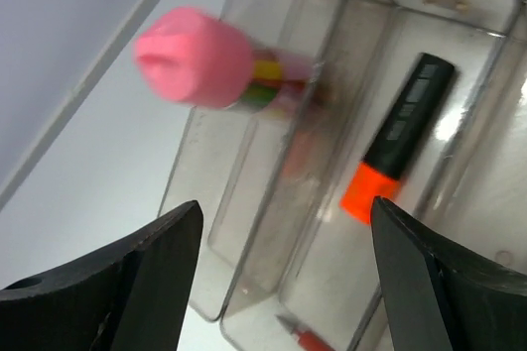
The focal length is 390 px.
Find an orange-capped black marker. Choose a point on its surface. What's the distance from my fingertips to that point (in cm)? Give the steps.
Where the fingertips would meet: at (285, 208), depth ≈ 14.9 cm
Orange-capped black marker: at (387, 160), depth ≈ 22.4 cm
Ahead = object depth - fingertip depth = 22.4 - 14.9 = 7.5 cm
Right of the fingertips ≈ 5.5 cm
Down from the fingertips ≈ -1.8 cm
Straight-line distance = √(ahead² + right² + down²) = √(7.5² + 5.5² + (-1.8)²) = 9.5 cm
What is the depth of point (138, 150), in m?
0.387
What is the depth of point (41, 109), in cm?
47.9
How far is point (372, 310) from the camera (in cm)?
19.0
